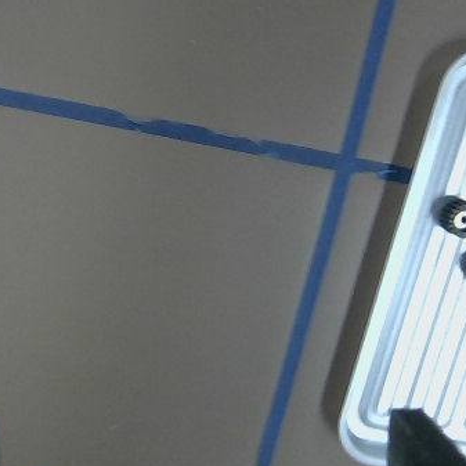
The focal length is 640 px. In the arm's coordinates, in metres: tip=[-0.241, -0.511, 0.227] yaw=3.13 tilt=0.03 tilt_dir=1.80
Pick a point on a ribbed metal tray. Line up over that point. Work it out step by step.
Ribbed metal tray: at (434, 340)
Going straight down, the gripper lands at: (159, 240)
Gap right in the picture: about 0.167 m
Gap up in the picture: about -0.067 m
Picture right, in the arm's axes = (cos(yaw), sin(yaw)) = (cos(3.13), sin(3.13)) = (-1.000, 0.012)
Picture up, in the arm's axes = (-sin(yaw), cos(yaw)) = (-0.012, -1.000)
Move = gap right * picture right + gap up * picture up = 0.167 * (-1.000, 0.012) + (-0.067) * (-0.012, -1.000) = (-0.166, 0.069) m
New position = tip + move = (-0.241, -0.511) + (-0.166, 0.069) = (-0.407, -0.442) m
Distance to move = sqrt((-0.166)^2 + 0.069^2) = 0.180 m
Already lined up (within 0.02 m)? 0.180 >= 0.02, so no
